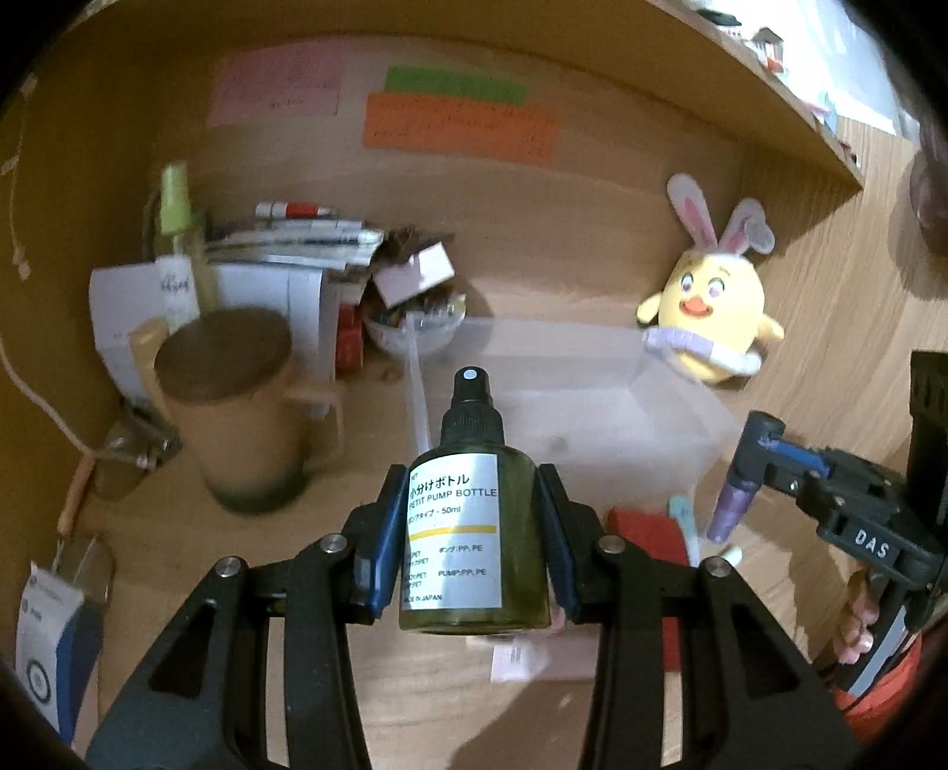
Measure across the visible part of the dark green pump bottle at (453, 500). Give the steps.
Physical size ≈ 3.4 cm
Edge pixels: (408, 500), (537, 500)
Apparent size = 537 − 408 = 129 px
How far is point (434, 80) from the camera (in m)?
0.273
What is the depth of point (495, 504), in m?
0.087
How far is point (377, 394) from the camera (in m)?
0.334
